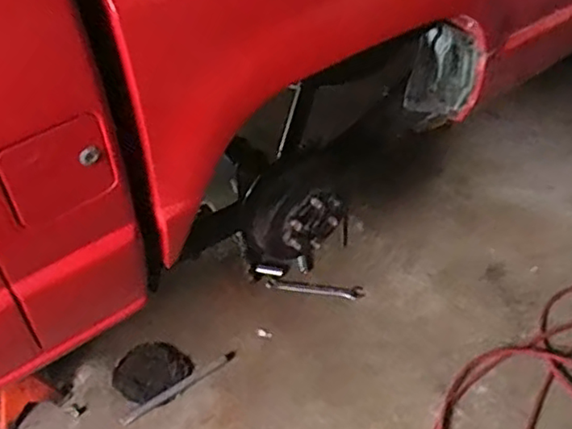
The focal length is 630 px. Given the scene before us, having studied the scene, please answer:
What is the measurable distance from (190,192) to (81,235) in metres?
0.19

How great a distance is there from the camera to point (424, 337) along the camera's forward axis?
1823 mm

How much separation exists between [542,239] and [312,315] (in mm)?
855

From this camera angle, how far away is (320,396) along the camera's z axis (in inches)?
65.70

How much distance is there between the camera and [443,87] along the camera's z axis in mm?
1619

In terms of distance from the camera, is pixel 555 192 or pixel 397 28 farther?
pixel 555 192

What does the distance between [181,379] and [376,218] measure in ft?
2.85

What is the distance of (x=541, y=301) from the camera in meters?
1.93

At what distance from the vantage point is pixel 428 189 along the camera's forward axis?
2.27m

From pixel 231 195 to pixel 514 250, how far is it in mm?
956

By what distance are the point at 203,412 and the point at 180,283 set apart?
37.2 centimetres

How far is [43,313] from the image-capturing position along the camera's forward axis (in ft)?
3.44

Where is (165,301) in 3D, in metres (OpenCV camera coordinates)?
(-0.345, 0.249, 1.782)

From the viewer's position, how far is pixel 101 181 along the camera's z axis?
3.033 ft

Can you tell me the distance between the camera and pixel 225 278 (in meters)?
1.90

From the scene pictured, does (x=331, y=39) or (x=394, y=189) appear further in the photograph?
(x=394, y=189)

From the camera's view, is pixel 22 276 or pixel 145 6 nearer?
pixel 145 6

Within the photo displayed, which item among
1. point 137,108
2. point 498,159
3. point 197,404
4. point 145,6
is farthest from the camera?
point 498,159

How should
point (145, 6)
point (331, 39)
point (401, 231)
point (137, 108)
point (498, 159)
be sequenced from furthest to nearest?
point (498, 159) → point (401, 231) → point (331, 39) → point (137, 108) → point (145, 6)

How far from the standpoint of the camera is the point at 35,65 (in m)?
1.04

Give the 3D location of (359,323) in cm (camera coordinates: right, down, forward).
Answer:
(21.8, 32.5, 185.9)

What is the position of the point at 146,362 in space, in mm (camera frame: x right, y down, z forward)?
(-376, 399, 1669)

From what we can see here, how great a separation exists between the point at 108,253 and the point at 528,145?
1933 mm
